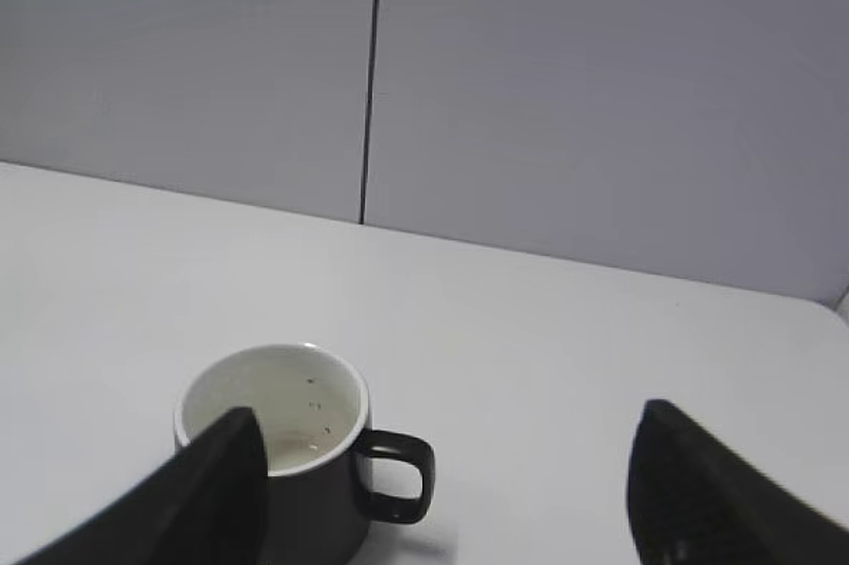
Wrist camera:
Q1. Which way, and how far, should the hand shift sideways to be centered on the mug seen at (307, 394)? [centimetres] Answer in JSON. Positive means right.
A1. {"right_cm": -6.8}

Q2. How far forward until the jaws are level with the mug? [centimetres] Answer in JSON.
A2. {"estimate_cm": 19.8}

